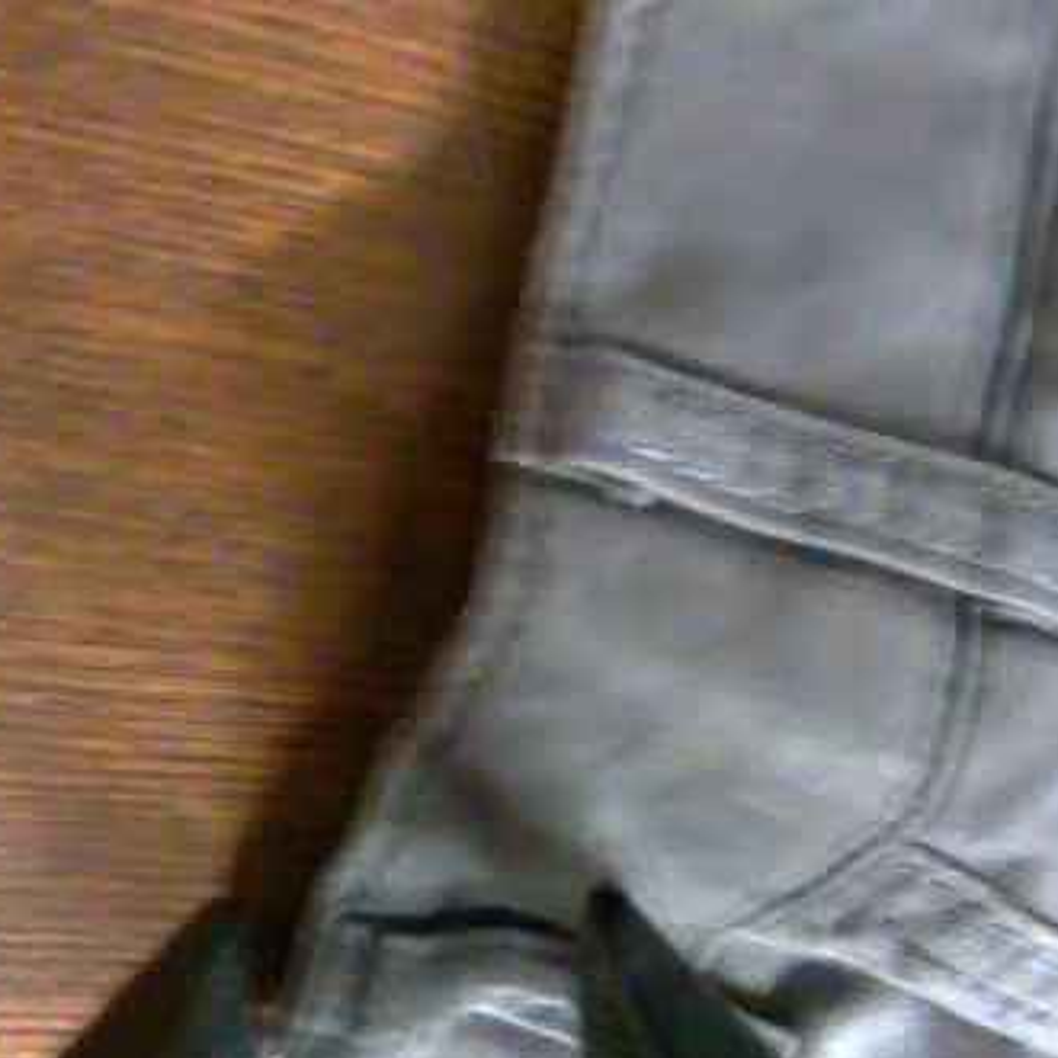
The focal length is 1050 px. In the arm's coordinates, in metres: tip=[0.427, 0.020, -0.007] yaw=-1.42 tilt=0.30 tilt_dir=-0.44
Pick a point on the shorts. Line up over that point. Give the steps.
Shorts: pixel (899, 642)
Where the gripper would land: (402, 919)
Gap right in the picture ≈ 0.051 m
Gap up in the picture ≈ 0.025 m
Picture right, in the arm's axes = (cos(yaw), sin(yaw)) = (cos(-1.42), sin(-1.42)) = (0.150, -0.989)
Picture up, in the arm's axes = (-sin(yaw), cos(yaw)) = (0.989, 0.150)
Move = gap right * picture right + gap up * picture up = 0.051 * (0.150, -0.989) + 0.025 * (0.989, 0.150) = (0.032, -0.047) m
Goal = tip + move = (0.427, 0.020) + (0.032, -0.047) = (0.459, -0.027) m
Length of the move = sqrt(0.032^2 + (-0.047)^2) = 0.057 m
Lined up before moving (within 0.02 m)? 0.057 >= 0.02, so no
